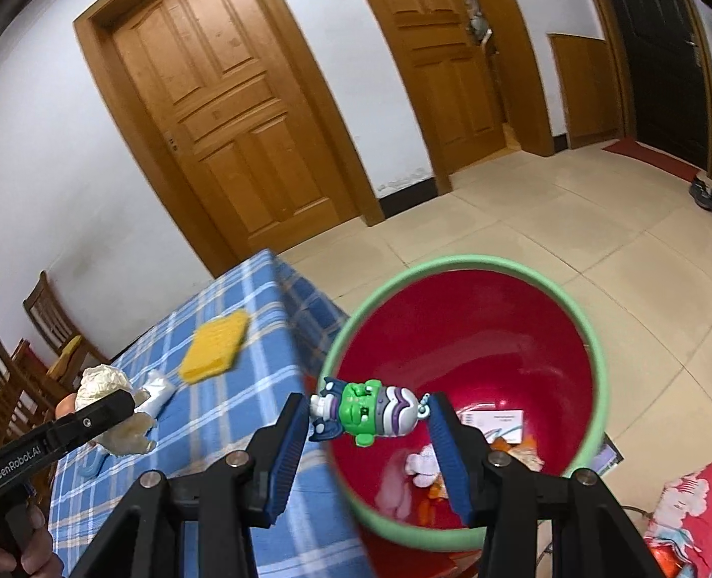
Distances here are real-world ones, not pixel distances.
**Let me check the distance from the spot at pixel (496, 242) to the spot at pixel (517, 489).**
4.1ft

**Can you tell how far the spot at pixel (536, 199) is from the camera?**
4.3ft

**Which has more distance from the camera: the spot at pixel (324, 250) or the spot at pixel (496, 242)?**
the spot at pixel (324, 250)

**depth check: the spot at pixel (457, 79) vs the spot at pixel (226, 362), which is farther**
the spot at pixel (457, 79)

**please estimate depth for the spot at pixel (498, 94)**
6.1ft

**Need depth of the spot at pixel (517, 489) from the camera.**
0.2ft

